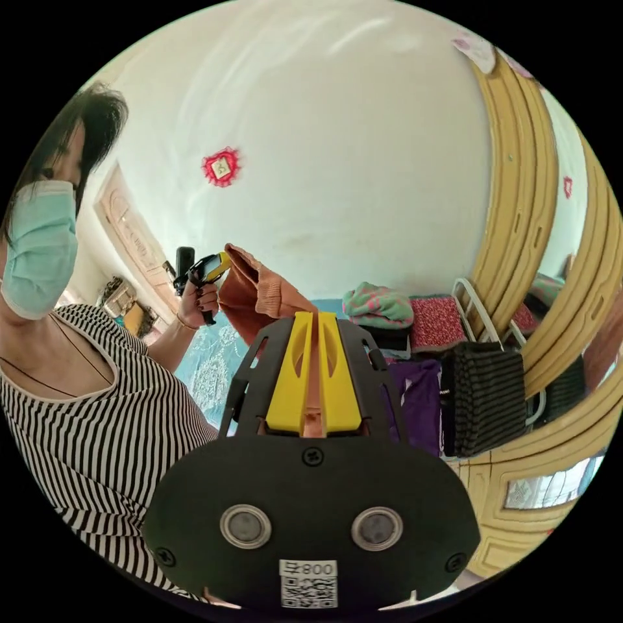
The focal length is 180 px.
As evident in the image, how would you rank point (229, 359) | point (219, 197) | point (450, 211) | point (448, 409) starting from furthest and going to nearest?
point (229, 359) > point (219, 197) > point (450, 211) > point (448, 409)

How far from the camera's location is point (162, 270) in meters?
1.972

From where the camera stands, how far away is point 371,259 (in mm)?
1240

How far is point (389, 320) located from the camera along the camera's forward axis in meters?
0.861

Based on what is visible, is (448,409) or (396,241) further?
(396,241)

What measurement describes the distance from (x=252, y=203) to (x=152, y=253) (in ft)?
5.497

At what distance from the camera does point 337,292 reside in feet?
5.064

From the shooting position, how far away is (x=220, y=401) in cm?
113.1

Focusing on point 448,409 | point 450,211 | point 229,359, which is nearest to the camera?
point 448,409

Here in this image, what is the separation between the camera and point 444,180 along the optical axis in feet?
2.312

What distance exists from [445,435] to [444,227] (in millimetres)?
1177

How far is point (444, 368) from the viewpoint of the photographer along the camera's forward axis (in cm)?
67.9

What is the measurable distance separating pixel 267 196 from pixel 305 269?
0.630m

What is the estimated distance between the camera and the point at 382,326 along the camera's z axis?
2.871 ft

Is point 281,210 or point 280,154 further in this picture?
point 281,210

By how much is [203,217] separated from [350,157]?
1.208 meters

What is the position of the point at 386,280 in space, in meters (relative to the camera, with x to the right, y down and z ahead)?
(0.592, -0.274, 1.337)

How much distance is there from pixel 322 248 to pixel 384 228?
456 millimetres

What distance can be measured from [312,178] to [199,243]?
3.873ft

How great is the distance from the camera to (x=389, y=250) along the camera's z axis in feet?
3.799

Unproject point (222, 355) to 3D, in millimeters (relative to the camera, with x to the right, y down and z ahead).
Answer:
(-761, 342, 1442)

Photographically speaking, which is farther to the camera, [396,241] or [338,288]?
[338,288]

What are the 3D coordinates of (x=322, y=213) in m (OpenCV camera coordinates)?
(0.074, -0.667, 1.075)
